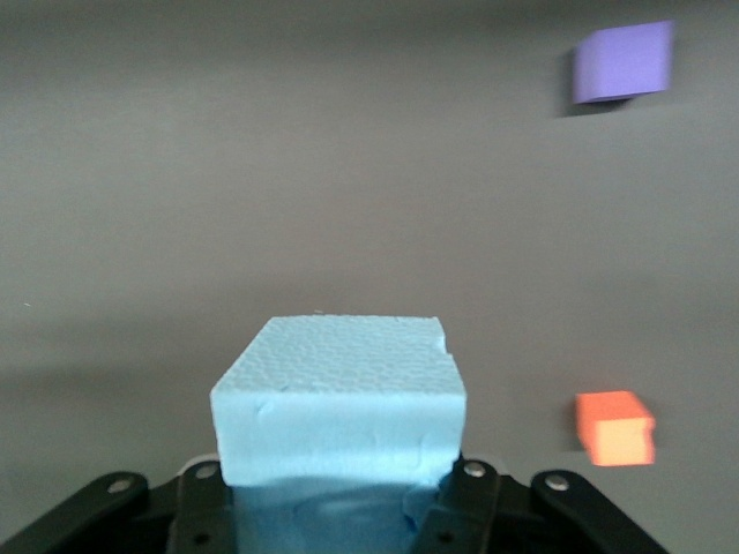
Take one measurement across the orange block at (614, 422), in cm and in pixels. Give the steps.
Actual span ≈ 8.5 cm
Endpoints: (613, 392), (617, 465)
Span in the image = sqrt((617 - 613)^2 + (465 - 392)^2) = 73 px
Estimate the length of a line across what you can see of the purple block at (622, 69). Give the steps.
Actual span ≈ 6.4 cm
Endpoints: (617, 28), (627, 99)
Span in the image = sqrt((627 - 617)^2 + (99 - 28)^2) = 72 px
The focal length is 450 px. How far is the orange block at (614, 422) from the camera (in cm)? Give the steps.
Distance = focal length * actual span / span in the image = 450 * 8.5 / 73 = 52.4 cm
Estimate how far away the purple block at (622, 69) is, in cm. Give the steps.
Distance = focal length * actual span / span in the image = 450 * 6.4 / 72 = 40.0 cm
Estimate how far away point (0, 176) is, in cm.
57.4
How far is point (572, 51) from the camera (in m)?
0.465
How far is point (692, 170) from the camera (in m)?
0.483
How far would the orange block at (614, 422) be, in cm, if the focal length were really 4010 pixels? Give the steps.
Distance = focal length * actual span / span in the image = 4010 * 8.5 / 73 = 466.9 cm
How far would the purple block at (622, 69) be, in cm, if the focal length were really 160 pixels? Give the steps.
Distance = focal length * actual span / span in the image = 160 * 6.4 / 72 = 14.2 cm
